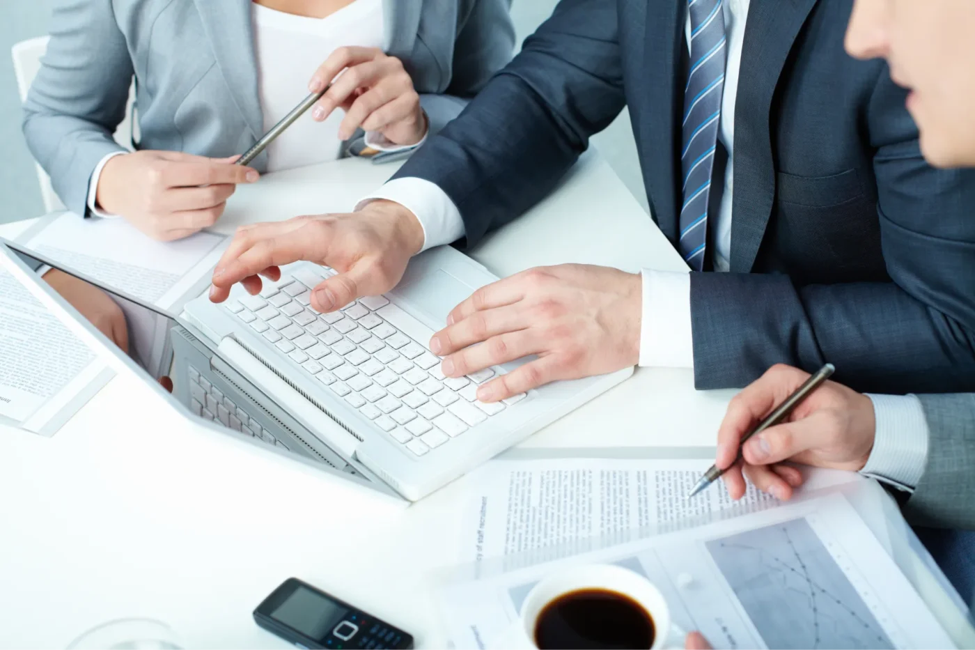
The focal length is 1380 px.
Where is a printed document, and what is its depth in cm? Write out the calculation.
Position in the image: (716, 570)
Opposite edges: (458, 570), (911, 586)
Size in pixels = sqrt((911 - 458)^2 + (586 - 570)^2) = 453 px
Real size ≈ 28.9 cm
Depth = focal length * real size / size in pixels = 1380 * 28.9 / 453 = 88.0 cm
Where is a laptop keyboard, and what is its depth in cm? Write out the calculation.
Position in the image: (368, 359)
Opposite edges: (236, 289), (479, 423)
Size in pixels = sqrt((479 - 236)^2 + (423 - 289)^2) = 277 px
Real size ≈ 21.3 cm
Depth = focal length * real size / size in pixels = 1380 * 21.3 / 277 = 106.1 cm
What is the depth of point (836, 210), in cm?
113.5
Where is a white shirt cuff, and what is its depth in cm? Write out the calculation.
Position in the image: (424, 209)
Opposite edges: (384, 184), (463, 234)
Size in pixels = sqrt((463 - 384)^2 + (234 - 184)^2) = 93 px
Real size ≈ 8.2 cm
Depth = focal length * real size / size in pixels = 1380 * 8.2 / 93 = 121.7 cm
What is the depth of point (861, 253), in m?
1.163
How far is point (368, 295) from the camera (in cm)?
112.7
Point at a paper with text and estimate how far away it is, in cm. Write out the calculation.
Position in the image: (589, 499)
Opposite edges: (466, 514), (846, 476)
Size in pixels = sqrt((846 - 466)^2 + (514 - 476)^2) = 382 px
Real size ≈ 26.2 cm
Depth = focal length * real size / size in pixels = 1380 * 26.2 / 382 = 94.6 cm
